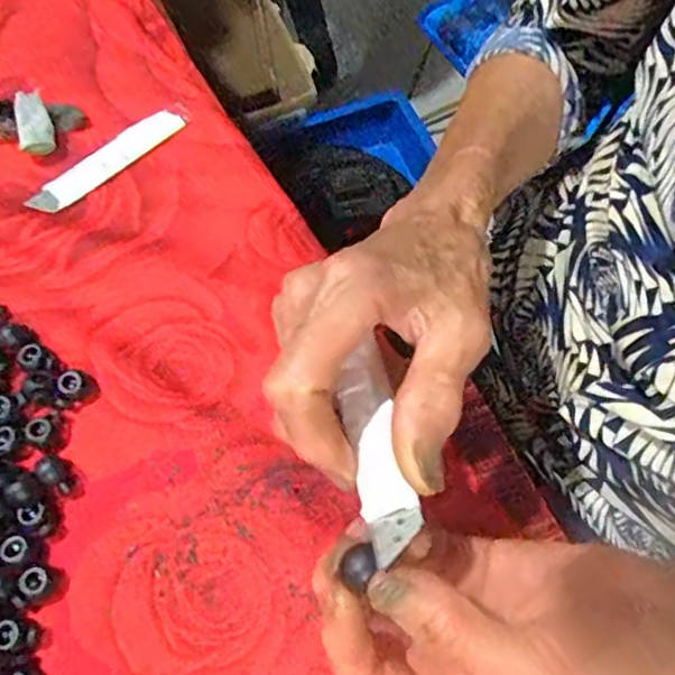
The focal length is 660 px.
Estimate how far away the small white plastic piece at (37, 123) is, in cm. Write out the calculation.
Edges: (30, 92), (40, 155)
Physical size ≈ 3.8 cm
Size in the image = √((40 − 30)² + (155 − 92)²) = 64 px
Distance from the camera = focal length × physical size ÷ size in the image = 660 × 3.8 ÷ 64 = 39.2 cm
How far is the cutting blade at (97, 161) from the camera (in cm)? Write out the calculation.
Edges: (37, 211), (177, 113)
Physical size ≈ 10.3 cm
Size in the image = √((177 − 37)² + (211 − 113)²) = 171 px
Distance from the camera = focal length × physical size ÷ size in the image = 660 × 10.3 ÷ 171 = 39.8 cm
